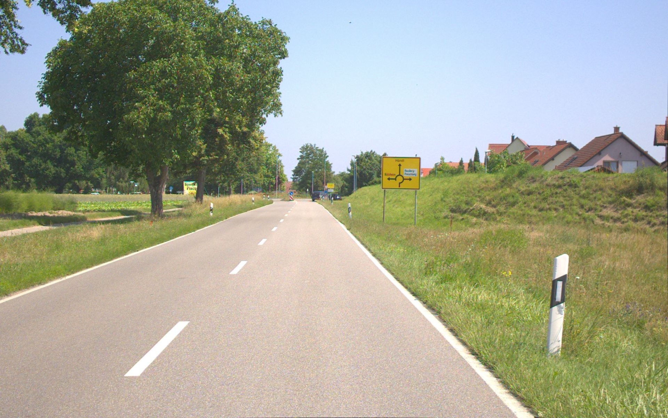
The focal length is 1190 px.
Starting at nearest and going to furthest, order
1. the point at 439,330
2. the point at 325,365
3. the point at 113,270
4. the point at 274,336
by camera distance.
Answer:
1. the point at 325,365
2. the point at 274,336
3. the point at 439,330
4. the point at 113,270

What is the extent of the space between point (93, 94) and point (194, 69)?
19.5 ft

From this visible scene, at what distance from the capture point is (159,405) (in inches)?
331

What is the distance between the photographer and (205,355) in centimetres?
1089

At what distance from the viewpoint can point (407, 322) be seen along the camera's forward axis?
46.0 ft

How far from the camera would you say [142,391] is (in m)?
8.94

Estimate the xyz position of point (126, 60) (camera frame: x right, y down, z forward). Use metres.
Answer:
(-9.85, -6.88, 57.26)

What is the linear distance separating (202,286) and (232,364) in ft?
27.7

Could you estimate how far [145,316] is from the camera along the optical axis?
46.8ft

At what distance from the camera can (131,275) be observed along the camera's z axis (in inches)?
837

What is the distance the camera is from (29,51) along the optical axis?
77.2 feet

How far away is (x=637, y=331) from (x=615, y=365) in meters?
2.92

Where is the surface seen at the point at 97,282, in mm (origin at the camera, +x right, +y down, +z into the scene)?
(-3853, 1270, 19621)

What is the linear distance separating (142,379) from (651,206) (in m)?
44.0

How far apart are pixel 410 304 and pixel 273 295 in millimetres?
2117

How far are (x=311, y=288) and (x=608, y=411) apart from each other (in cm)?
1109

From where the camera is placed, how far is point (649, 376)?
8895mm

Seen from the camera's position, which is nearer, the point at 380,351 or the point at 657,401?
the point at 657,401

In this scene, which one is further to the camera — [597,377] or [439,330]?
[439,330]

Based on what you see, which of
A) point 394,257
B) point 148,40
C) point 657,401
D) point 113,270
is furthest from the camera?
point 148,40

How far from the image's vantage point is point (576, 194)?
177 feet

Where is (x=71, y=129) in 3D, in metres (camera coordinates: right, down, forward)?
(-13.21, -3.82, 60.53)

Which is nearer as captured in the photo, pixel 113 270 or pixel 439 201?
pixel 113 270
